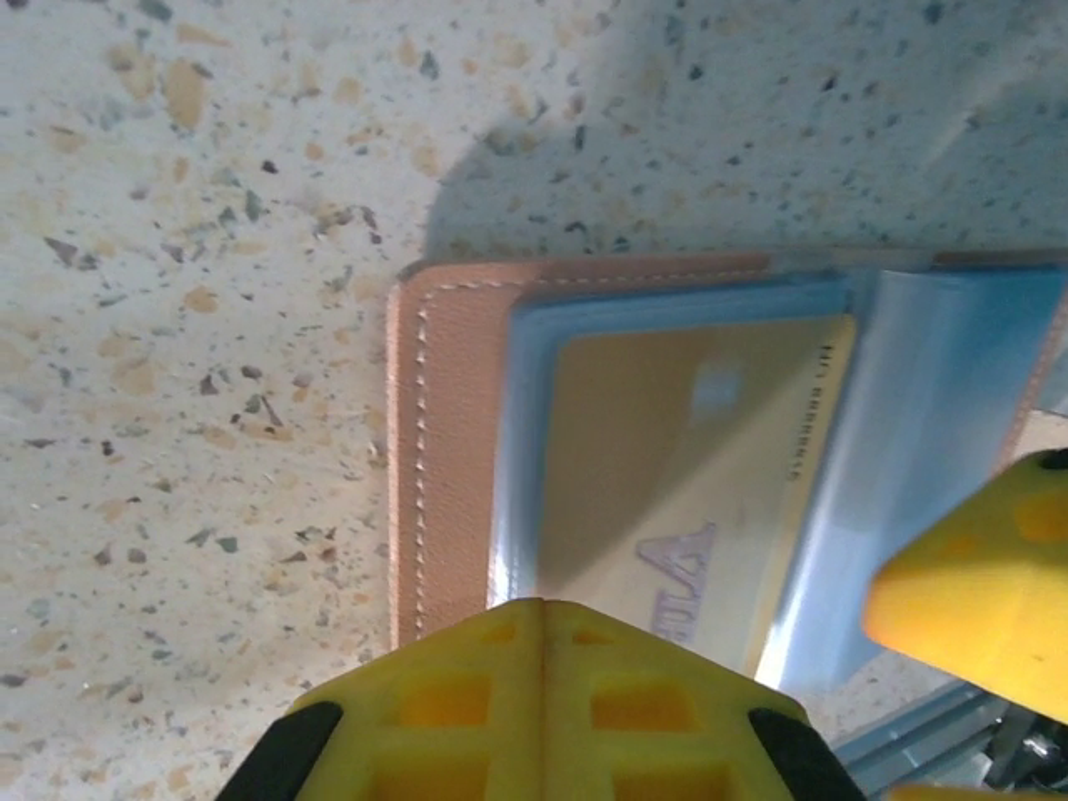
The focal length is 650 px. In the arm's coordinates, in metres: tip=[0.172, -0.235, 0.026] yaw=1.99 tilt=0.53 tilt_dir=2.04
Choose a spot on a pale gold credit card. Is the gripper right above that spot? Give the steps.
Pale gold credit card: at (675, 474)
Where the gripper would land: (496, 577)
Gap right in the image ≈ 0.026 m
Gap up in the image ≈ 0.017 m
Image right, in the arm's axes = (cos(yaw), sin(yaw)) = (cos(1.99), sin(1.99)) = (-0.407, 0.913)
Image up, in the arm's axes = (-sin(yaw), cos(yaw)) = (-0.913, -0.407)
Move = gap right × image right + gap up × image up = 0.026 × (-0.407, 0.913) + 0.017 × (-0.913, -0.407) = (-0.026, 0.017) m
Goal = tip + move = (0.172, -0.235) + (-0.026, 0.017) = (0.146, -0.218) m
Distance to move = √((-0.026)² + 0.017²) = 0.031 m
Lined up (within 0.02 m)? 0.031 ≥ 0.02, so no
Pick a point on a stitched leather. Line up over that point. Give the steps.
Stitched leather: at (443, 453)
Where the gripper would land: (496, 577)
Gap right in the image ≈ -0.009 m
Gap up in the image ≈ 0.027 m
Image right, in the arm's axes = (cos(yaw), sin(yaw)) = (cos(1.99), sin(1.99)) = (-0.407, 0.913)
Image up, in the arm's axes = (-sin(yaw), cos(yaw)) = (-0.913, -0.407)
Move = gap right × image right + gap up × image up = -0.009 × (-0.407, 0.913) + 0.027 × (-0.913, -0.407) = (-0.021, -0.019) m
Goal = tip + move = (0.172, -0.235) + (-0.021, -0.019) = (0.151, -0.254) m
Distance to move = √((-0.021)² + (-0.019)²) = 0.028 m
Lined up before the move (within 0.02 m)? 0.028 ≥ 0.02, so no
